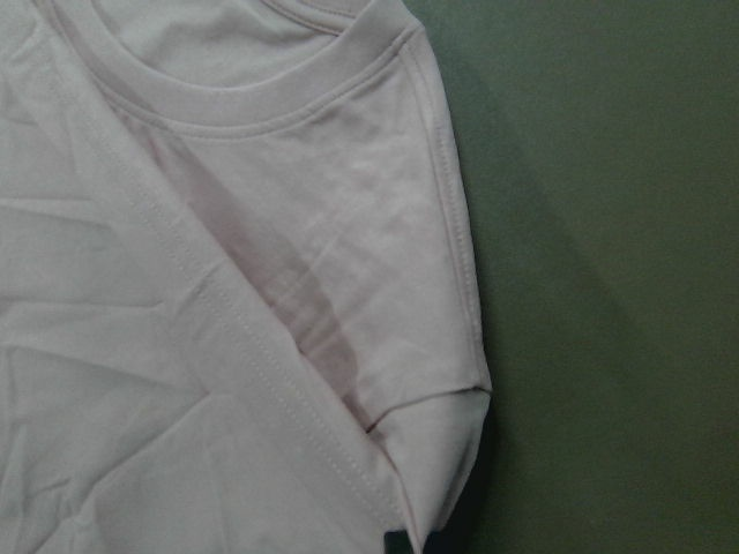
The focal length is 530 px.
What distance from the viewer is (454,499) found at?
0.178 m

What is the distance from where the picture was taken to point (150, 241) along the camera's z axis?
208 millimetres

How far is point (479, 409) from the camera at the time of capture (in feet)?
0.597

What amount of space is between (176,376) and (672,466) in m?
0.182

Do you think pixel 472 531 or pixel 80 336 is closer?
pixel 472 531

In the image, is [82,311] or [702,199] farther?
[82,311]

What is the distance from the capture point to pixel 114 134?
0.706ft

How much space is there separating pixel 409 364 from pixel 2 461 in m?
0.165

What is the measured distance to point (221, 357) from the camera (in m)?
0.199

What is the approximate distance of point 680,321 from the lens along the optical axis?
0.186m

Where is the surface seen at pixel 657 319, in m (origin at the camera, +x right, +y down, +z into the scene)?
(0.100, 0.015, 0.187)

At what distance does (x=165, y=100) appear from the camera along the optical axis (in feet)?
0.705

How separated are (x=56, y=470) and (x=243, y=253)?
0.370 feet

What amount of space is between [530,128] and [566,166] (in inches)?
0.76

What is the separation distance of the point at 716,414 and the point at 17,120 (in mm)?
290

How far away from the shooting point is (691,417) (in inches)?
7.18

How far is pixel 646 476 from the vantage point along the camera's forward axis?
18.2 centimetres

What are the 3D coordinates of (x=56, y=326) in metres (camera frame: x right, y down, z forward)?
(-0.127, 0.020, 0.214)

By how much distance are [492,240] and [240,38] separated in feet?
0.418

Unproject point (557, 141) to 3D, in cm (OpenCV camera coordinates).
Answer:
(6.8, -4.9, 19.6)

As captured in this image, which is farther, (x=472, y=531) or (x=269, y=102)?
(x=269, y=102)
